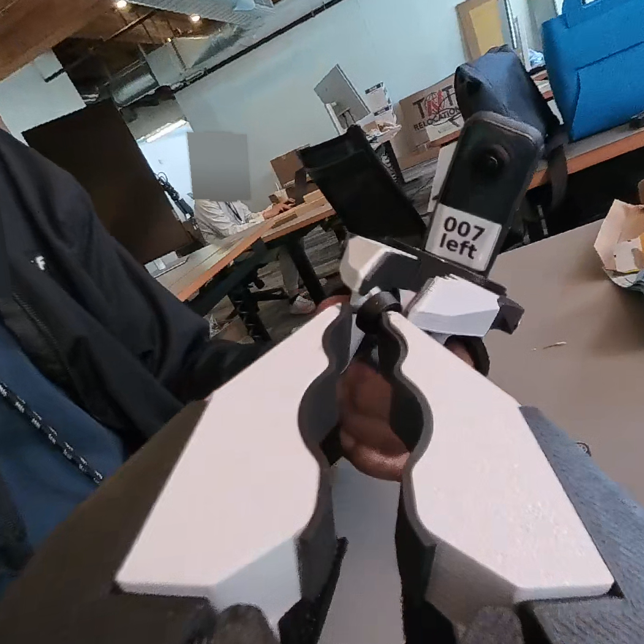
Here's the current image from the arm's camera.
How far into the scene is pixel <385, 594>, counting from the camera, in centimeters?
29.3cm
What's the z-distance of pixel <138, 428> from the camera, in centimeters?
37.7cm
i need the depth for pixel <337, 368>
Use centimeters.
12.7cm
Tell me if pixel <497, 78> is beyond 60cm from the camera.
yes
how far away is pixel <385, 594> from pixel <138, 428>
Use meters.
0.213m
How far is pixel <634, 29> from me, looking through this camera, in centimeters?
101.9cm
